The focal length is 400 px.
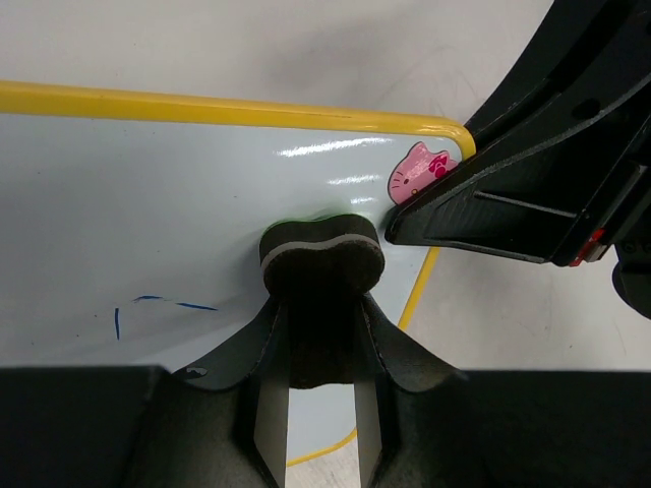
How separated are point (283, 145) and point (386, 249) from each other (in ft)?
0.21

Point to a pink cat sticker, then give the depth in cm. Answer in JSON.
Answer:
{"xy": [416, 172], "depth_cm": 13.8}

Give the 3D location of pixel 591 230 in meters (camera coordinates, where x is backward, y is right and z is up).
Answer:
(-0.162, 0.108, 0.008)

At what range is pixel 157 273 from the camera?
12.4 cm

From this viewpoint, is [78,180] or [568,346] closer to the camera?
[78,180]

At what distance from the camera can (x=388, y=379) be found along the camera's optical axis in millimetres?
71

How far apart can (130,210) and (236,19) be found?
0.22 m

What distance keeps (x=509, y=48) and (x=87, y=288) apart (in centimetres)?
45.8

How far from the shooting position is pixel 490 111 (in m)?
0.16

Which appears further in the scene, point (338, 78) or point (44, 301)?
point (338, 78)

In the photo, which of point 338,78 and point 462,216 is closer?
point 462,216

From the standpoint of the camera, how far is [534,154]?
14.1cm

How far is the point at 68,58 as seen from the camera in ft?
0.73

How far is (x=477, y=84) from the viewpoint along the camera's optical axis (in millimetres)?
389

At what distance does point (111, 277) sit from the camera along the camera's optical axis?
0.12m

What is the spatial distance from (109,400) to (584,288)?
1.691 ft

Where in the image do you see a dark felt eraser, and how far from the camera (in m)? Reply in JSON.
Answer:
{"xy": [320, 253], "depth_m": 0.119}

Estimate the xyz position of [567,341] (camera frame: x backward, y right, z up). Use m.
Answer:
(-0.422, 0.255, -0.097)

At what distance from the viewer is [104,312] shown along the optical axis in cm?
12.3
